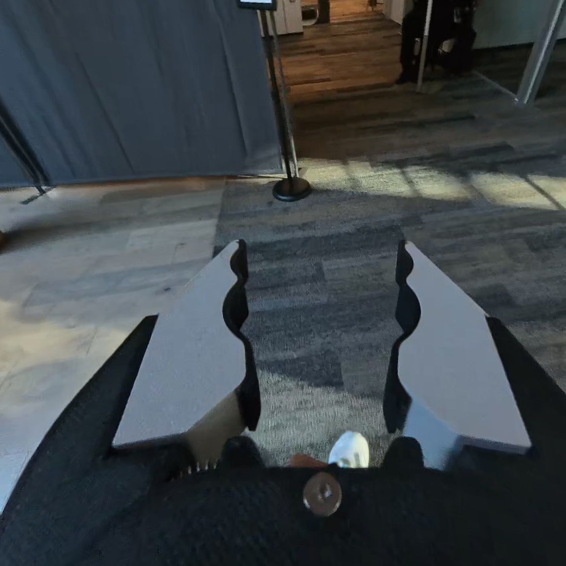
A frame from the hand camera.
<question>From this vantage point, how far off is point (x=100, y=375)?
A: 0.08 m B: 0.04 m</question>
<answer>A</answer>
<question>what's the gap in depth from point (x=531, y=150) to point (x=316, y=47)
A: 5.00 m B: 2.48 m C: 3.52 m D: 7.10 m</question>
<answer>B</answer>
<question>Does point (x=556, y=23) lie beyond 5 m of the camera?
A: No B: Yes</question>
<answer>A</answer>
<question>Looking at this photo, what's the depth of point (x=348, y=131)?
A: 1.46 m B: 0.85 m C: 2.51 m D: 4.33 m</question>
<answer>C</answer>
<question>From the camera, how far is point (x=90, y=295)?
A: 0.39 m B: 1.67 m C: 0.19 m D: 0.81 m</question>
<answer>B</answer>
